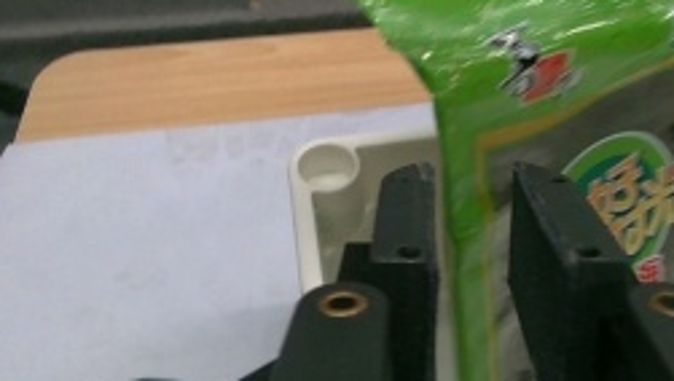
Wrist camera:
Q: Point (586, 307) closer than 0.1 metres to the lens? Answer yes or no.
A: Yes.
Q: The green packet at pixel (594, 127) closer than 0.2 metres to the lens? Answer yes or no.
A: Yes.
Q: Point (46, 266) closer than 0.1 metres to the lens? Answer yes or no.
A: No.
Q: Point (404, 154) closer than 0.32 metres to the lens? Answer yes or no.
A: Yes.
